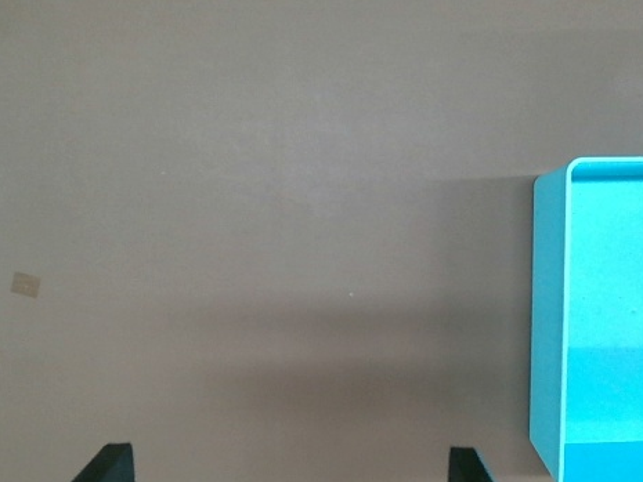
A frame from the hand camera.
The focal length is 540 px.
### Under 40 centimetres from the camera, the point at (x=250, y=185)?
no

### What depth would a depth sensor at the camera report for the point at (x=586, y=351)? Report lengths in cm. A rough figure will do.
58 centimetres

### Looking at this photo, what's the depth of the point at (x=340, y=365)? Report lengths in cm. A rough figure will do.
58 centimetres

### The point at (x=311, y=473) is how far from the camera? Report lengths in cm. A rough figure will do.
59 centimetres

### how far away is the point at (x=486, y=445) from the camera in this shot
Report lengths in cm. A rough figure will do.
59 centimetres

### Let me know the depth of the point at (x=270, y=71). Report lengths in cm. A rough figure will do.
57 centimetres

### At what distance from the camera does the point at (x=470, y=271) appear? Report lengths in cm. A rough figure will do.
58 centimetres

